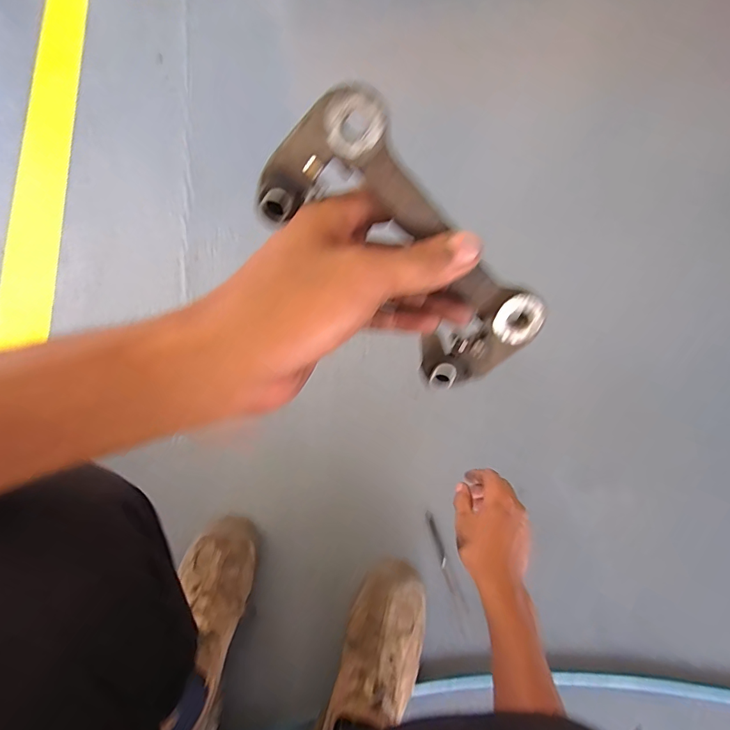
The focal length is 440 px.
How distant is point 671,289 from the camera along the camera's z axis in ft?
3.498

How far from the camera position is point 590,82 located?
44.50 inches

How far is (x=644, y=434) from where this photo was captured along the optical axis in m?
0.952

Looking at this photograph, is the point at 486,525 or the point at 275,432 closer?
the point at 486,525

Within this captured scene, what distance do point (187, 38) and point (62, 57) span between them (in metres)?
0.313

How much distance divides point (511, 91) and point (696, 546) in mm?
1158

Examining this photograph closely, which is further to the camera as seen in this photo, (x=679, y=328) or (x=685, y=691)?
(x=679, y=328)

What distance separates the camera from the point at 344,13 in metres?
1.213

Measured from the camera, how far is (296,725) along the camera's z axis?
0.592 metres

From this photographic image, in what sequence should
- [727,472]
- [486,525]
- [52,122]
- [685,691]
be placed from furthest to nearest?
[52,122] → [727,472] → [685,691] → [486,525]

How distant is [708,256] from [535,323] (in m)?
1.076

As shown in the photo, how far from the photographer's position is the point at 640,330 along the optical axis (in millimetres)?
1092

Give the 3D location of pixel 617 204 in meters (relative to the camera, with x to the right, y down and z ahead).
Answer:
(0.670, -0.426, 1.163)

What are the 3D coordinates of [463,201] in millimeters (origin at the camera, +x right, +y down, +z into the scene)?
(298, -493, 1323)

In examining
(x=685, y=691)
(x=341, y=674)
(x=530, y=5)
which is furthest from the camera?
(x=530, y=5)

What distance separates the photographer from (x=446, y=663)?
59.7cm

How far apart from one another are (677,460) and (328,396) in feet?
2.338

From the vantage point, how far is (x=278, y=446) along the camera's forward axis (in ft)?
2.485

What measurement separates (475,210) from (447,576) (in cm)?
104.6

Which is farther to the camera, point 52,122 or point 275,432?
point 52,122

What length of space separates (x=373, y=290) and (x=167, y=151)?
1068mm

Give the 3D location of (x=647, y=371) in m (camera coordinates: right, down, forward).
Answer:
(0.665, 0.016, 1.033)

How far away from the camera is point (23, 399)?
0.568 feet
